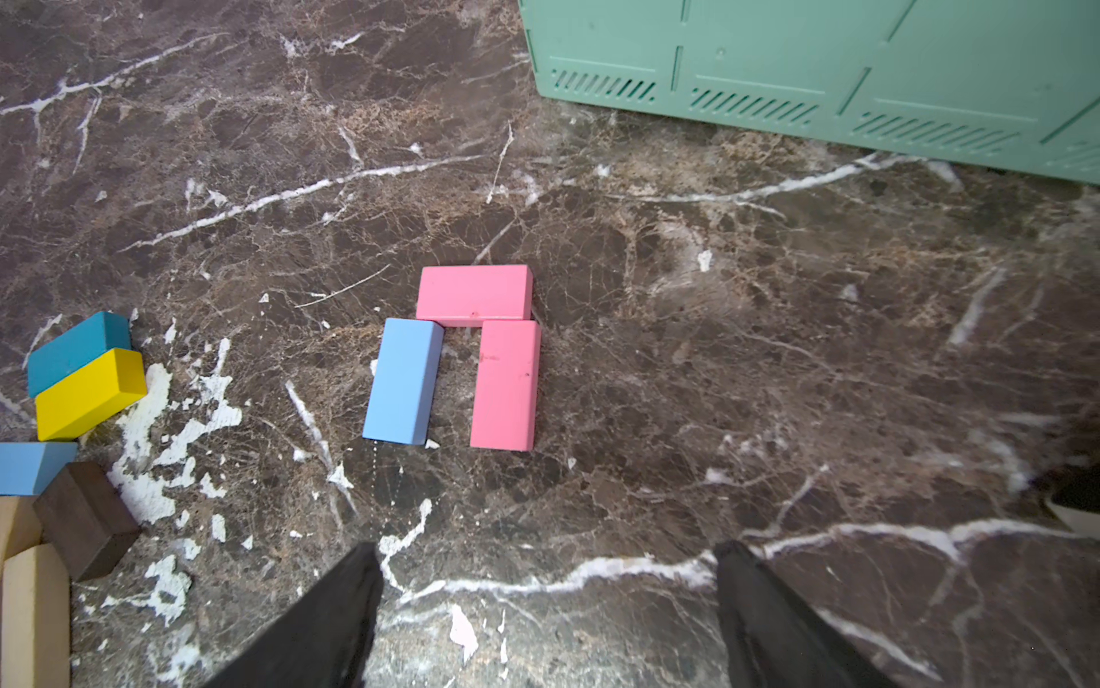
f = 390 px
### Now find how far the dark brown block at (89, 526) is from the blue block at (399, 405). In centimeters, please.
19.1 cm

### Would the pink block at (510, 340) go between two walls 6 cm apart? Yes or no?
Yes

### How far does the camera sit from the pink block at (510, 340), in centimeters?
19.6 cm

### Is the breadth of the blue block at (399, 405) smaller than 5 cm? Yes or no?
Yes

